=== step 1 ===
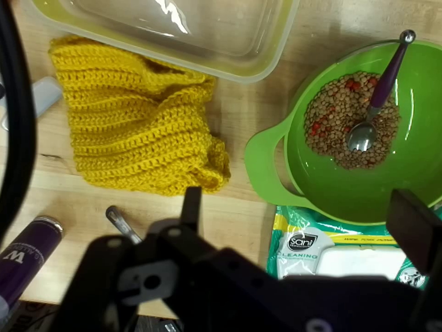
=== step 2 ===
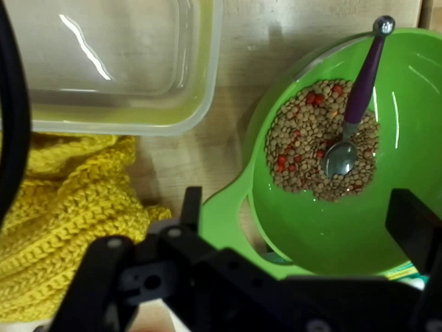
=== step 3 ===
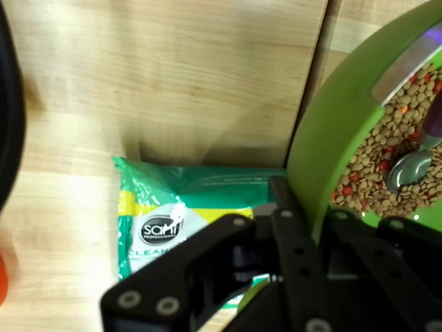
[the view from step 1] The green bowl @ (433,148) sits 0.358 m from the camera.
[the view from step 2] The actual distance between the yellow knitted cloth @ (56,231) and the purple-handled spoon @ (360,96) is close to 0.223 m.
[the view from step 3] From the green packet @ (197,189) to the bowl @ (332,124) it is 0.161 m.
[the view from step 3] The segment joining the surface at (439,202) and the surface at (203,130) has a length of 0.189 m.
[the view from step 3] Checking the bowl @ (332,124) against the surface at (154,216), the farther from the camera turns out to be the surface at (154,216).
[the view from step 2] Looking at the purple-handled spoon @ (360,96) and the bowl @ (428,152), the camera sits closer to the purple-handled spoon.
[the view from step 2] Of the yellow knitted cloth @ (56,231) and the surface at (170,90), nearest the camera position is the yellow knitted cloth @ (56,231).
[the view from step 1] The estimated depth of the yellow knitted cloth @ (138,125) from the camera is 0.345 m.
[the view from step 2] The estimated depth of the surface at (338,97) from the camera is 0.283 m.
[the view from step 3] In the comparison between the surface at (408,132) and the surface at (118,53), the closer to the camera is the surface at (408,132).
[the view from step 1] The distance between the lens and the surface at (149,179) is 0.358 m.
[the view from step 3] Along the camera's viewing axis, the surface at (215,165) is 0.315 m out.
